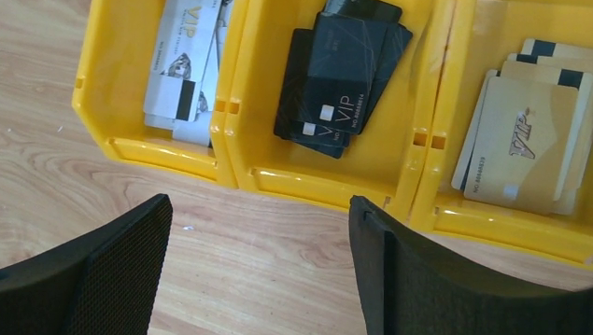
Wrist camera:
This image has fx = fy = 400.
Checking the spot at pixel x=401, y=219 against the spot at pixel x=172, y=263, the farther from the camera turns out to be the spot at pixel x=172, y=263.
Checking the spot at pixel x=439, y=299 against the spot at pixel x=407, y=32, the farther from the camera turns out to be the spot at pixel x=407, y=32.
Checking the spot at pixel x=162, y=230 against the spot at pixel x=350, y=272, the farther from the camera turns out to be the spot at pixel x=350, y=272.
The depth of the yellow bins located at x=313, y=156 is 0.31 metres.
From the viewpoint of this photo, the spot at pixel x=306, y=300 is 0.32 metres away.
